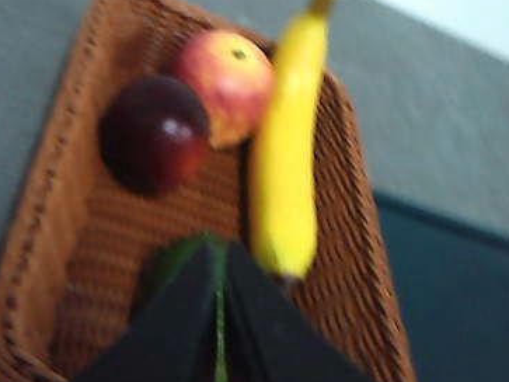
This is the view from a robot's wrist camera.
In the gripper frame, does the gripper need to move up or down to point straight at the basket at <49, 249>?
Down.
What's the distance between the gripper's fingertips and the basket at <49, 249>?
180 mm.
